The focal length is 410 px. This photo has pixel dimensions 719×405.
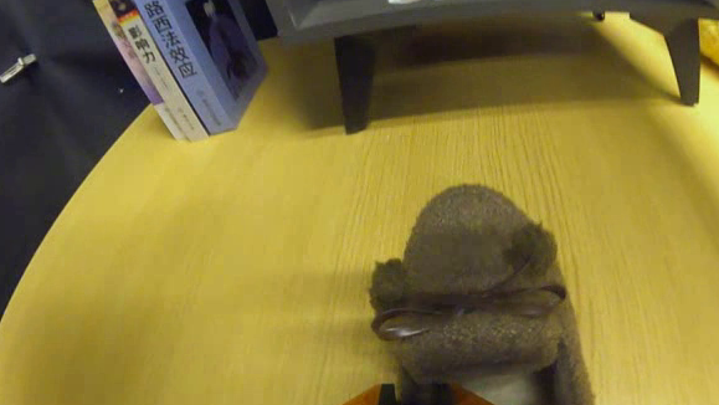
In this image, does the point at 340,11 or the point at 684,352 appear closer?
the point at 684,352

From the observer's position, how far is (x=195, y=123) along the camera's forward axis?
1.485 ft

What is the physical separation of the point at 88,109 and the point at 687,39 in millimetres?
1105

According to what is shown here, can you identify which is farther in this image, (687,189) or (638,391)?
(687,189)

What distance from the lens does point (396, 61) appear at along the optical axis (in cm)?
45.7

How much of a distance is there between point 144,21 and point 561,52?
466mm

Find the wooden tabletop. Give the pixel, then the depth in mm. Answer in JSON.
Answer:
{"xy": [205, 255], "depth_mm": 312}

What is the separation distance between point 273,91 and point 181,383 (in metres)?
0.402

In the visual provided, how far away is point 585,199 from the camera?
0.256m

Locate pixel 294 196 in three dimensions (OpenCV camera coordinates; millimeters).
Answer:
(-53, -6, 332)

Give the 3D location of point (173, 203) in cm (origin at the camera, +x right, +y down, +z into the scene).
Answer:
(-18.9, -0.1, 38.2)

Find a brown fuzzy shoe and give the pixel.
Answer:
(476, 292)

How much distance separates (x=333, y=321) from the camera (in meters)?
0.241

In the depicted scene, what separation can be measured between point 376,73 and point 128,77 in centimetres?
71.5

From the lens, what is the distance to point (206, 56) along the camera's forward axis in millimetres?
408

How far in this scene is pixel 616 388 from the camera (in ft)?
0.539

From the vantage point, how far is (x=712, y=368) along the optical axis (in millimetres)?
149

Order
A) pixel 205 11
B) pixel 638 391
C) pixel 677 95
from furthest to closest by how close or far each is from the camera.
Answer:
pixel 205 11 > pixel 677 95 > pixel 638 391

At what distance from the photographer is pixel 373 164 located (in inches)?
13.18
